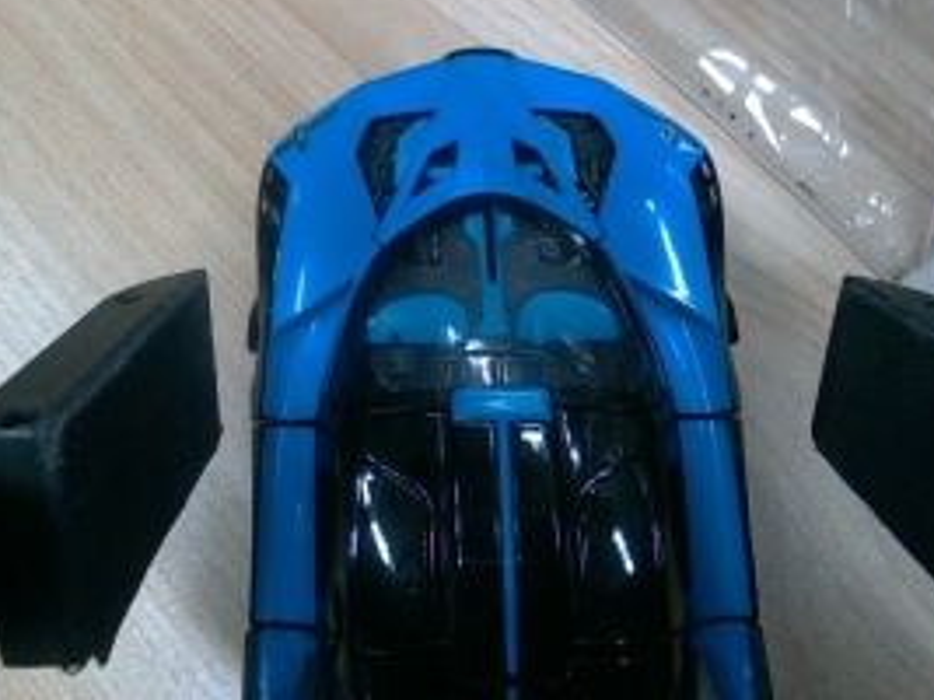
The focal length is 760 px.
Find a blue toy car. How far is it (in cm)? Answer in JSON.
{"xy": [505, 533], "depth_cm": 8.6}
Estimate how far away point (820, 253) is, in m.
0.13
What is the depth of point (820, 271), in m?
0.13
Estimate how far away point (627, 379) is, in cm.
9.9
